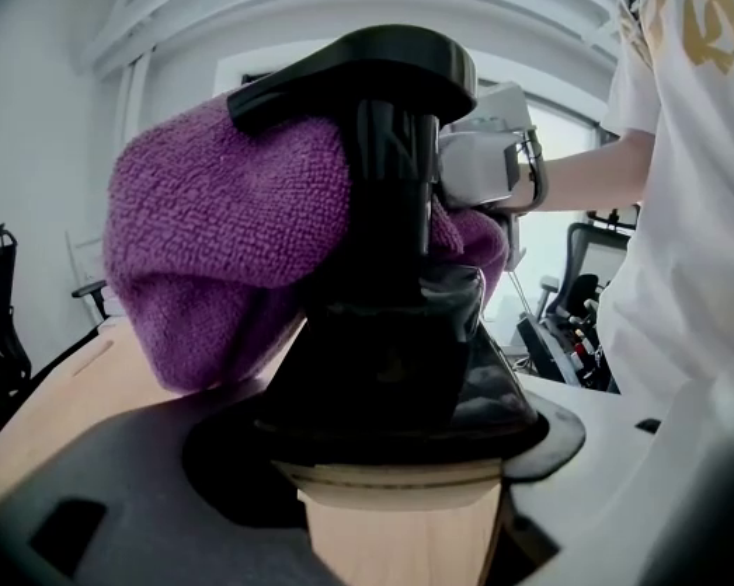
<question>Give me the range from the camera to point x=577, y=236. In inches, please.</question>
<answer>Maybe 38.0 in.</answer>
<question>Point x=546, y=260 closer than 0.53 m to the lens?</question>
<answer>no</answer>
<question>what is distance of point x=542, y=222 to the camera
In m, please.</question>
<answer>About 1.111 m from the camera.</answer>
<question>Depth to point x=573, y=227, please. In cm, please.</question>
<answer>89.4 cm.</answer>
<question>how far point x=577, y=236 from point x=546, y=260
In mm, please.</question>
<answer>Roughly 287 mm in a straight line.</answer>
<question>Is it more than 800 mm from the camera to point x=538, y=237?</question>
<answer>yes</answer>
